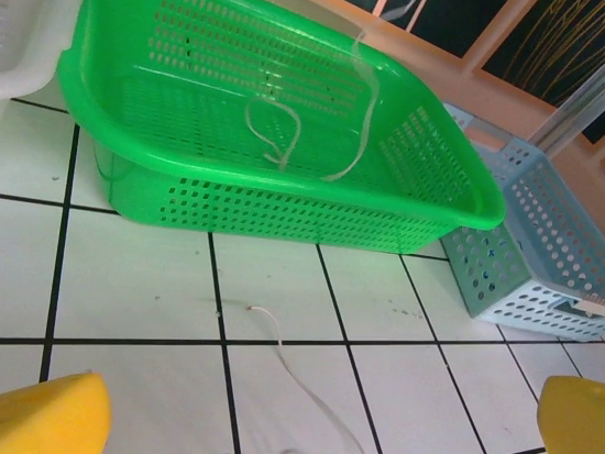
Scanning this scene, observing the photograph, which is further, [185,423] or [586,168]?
[586,168]

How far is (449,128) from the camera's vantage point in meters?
0.470

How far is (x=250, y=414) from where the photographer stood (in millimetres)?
262

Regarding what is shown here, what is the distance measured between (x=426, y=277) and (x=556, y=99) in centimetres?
51.5

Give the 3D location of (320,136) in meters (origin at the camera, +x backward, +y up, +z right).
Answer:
(-0.507, 0.104, 0.021)

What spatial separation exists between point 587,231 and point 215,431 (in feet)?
1.699

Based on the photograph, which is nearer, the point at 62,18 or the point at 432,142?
the point at 62,18

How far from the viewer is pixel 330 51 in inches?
18.92

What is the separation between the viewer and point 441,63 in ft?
2.085

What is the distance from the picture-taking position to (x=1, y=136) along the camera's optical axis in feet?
1.014

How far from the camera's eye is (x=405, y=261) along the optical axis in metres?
0.439

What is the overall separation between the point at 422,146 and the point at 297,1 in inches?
9.09

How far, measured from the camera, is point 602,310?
405 millimetres

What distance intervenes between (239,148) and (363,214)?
15.2cm

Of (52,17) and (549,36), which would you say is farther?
(549,36)

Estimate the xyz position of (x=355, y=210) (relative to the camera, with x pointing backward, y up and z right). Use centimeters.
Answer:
(-33.0, 1.2, 4.1)

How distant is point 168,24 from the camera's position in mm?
412

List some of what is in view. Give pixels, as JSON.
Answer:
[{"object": "green basket", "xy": [297, 197]}]
